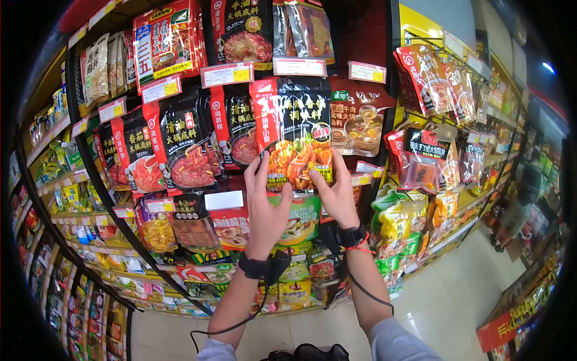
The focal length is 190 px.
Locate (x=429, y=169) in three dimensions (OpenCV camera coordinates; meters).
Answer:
(0.358, -0.031, 0.390)

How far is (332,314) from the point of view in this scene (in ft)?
3.528

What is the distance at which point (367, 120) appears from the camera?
430 mm

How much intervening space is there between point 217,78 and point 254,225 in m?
0.267

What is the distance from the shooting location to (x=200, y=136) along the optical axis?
0.346 m

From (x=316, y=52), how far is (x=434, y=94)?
0.275 meters

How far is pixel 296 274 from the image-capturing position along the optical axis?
2.574 ft

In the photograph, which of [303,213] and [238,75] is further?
[303,213]

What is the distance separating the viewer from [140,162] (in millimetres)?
356

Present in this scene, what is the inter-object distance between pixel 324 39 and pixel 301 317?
5.017 feet

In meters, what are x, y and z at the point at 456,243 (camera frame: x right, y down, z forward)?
(1.554, 0.590, 1.166)

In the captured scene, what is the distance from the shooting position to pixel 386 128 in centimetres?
43.2

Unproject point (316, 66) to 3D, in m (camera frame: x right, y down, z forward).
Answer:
(0.045, -0.214, 0.298)

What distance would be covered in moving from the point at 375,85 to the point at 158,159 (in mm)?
542

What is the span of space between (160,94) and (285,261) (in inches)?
15.35

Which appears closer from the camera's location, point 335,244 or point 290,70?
point 290,70

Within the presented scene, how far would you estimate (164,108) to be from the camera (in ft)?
1.003

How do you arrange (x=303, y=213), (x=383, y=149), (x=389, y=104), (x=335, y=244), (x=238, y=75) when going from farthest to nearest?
1. (x=303, y=213)
2. (x=383, y=149)
3. (x=389, y=104)
4. (x=335, y=244)
5. (x=238, y=75)

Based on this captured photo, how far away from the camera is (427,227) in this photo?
23.26 inches

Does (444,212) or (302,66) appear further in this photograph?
(444,212)

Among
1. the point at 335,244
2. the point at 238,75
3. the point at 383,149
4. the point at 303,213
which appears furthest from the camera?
the point at 303,213

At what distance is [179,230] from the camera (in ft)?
1.808

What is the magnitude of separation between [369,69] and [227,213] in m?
0.527
